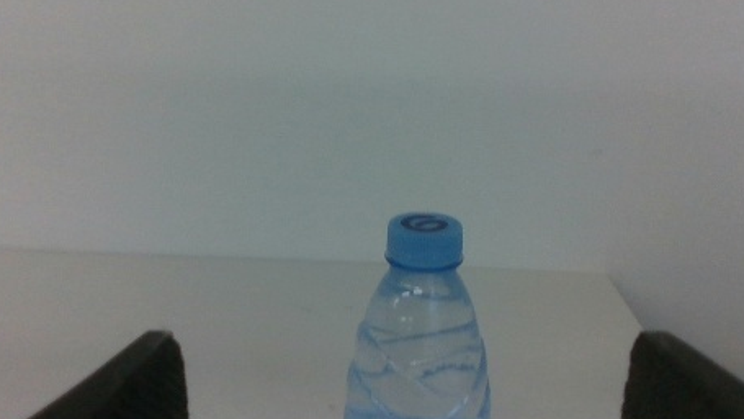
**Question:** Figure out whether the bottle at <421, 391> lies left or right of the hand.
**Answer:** right

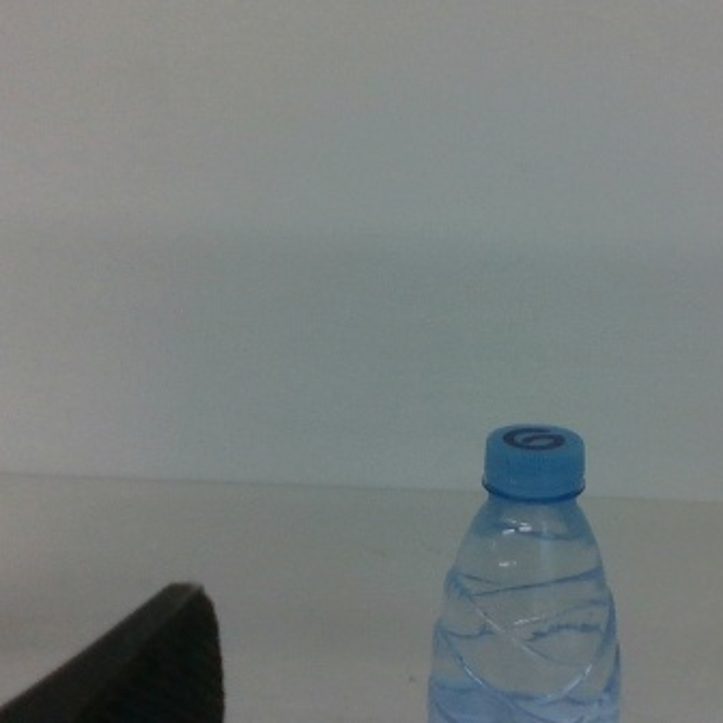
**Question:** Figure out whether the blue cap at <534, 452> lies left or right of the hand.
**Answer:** right

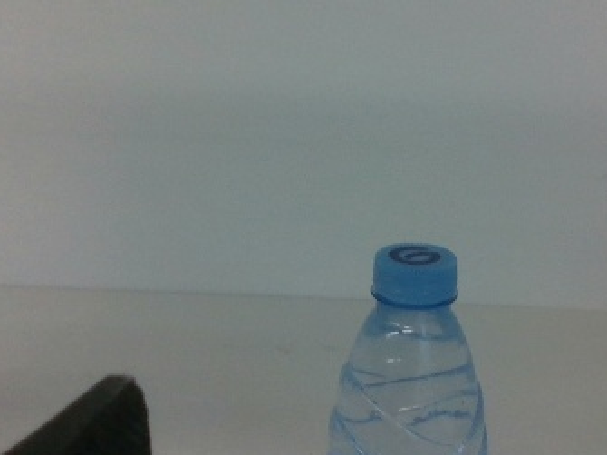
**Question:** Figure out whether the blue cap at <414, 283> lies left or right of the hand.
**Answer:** right

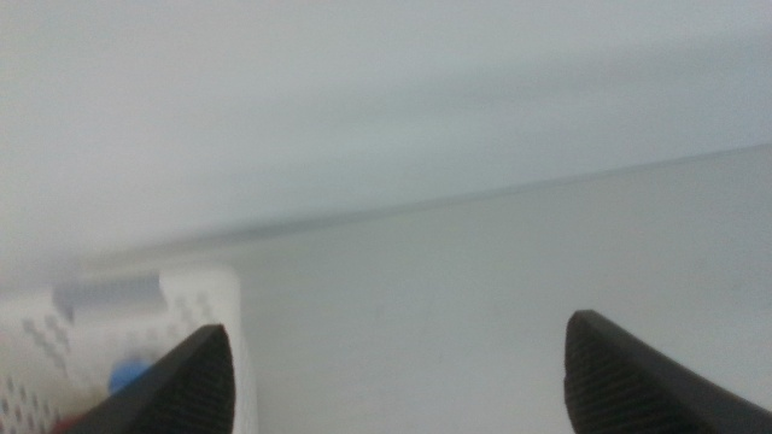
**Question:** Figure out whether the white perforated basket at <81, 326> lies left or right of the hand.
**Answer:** left

